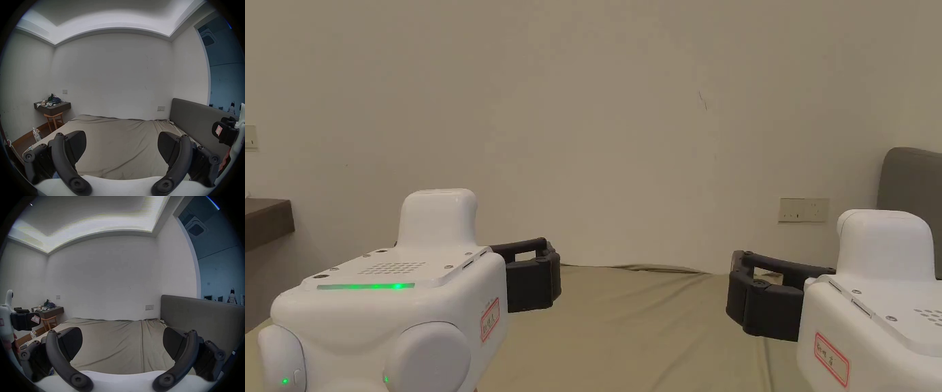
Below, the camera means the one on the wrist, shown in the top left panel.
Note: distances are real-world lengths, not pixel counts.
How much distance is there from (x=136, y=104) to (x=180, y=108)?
842 mm

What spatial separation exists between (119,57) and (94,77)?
2.041 ft

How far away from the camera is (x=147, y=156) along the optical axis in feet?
1.701

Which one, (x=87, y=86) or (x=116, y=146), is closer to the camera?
(x=116, y=146)

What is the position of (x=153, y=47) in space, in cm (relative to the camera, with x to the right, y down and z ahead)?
(65.7, -109.2, 120.0)

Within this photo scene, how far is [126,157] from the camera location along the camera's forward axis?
515mm

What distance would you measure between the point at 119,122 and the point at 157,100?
0.873 meters

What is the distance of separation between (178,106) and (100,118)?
5.023ft

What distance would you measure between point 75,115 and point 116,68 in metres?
1.387

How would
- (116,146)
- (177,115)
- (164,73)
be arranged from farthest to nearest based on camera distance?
1. (164,73)
2. (177,115)
3. (116,146)

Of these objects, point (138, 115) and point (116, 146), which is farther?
point (138, 115)

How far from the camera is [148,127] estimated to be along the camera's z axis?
109.4 centimetres

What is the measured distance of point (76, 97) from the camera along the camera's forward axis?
54.14 inches

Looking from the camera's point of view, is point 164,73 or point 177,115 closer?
point 177,115

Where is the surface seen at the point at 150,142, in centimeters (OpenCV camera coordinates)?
(33.5, 53.1, 72.7)

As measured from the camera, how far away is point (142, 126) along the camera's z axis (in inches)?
44.33

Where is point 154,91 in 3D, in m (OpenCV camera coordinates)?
(0.632, -0.125, 1.333)

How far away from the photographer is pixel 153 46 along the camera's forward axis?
1.197m

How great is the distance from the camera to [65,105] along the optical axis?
1.247 metres

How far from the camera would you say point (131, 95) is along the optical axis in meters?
1.350

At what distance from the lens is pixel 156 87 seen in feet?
4.333

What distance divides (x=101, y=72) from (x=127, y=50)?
26.94 inches

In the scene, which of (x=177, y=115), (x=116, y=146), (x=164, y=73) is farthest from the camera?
(x=164, y=73)
